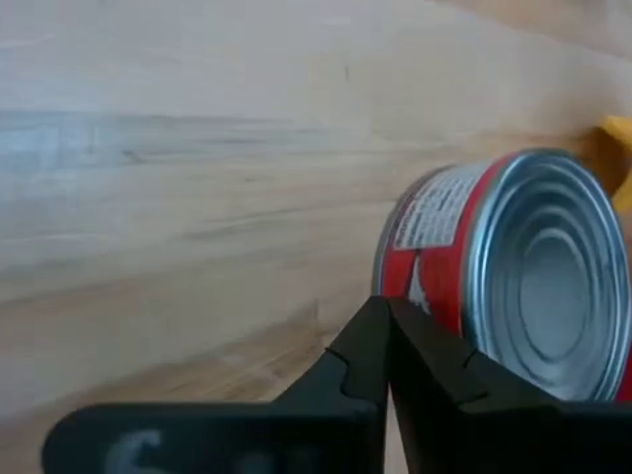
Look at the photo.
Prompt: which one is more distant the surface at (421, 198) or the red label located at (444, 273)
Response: The farther one is the surface at (421, 198).

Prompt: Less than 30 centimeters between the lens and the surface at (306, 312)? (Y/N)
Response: Y

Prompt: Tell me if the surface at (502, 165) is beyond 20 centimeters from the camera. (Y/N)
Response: N

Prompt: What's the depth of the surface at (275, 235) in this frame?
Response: It's roughly 10.7 centimeters from the lens.

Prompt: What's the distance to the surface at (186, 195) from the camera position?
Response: Close to 9.6 centimeters.

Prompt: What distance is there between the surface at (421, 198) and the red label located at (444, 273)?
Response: Approximately 2.8 centimeters.

